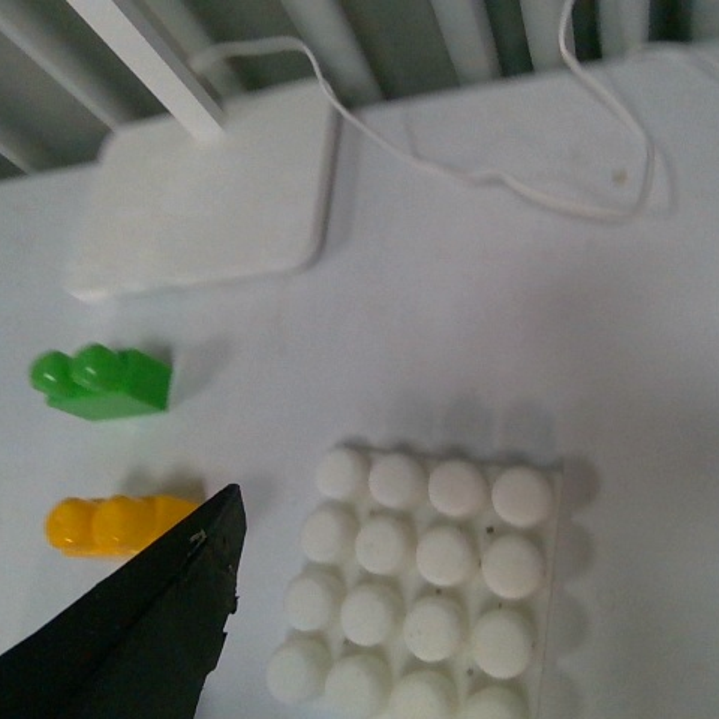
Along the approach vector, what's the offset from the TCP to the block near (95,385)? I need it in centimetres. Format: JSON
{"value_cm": 22.4}
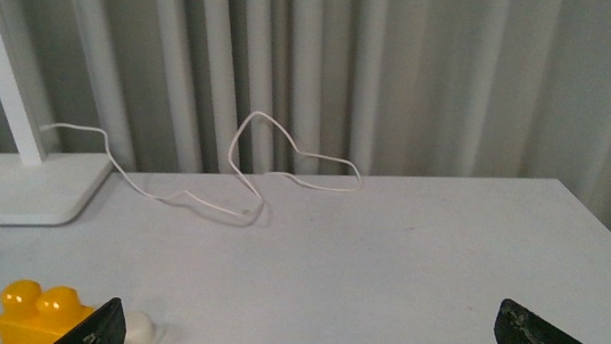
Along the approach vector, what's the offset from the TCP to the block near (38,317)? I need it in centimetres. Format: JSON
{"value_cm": 14.5}
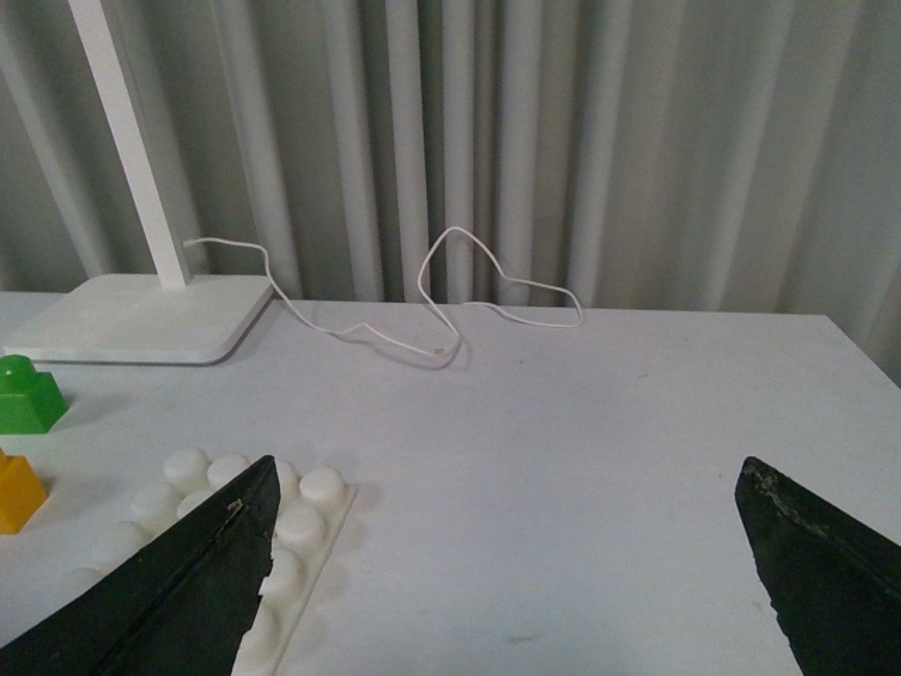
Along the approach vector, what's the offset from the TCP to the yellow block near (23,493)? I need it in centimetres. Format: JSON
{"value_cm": 17.9}
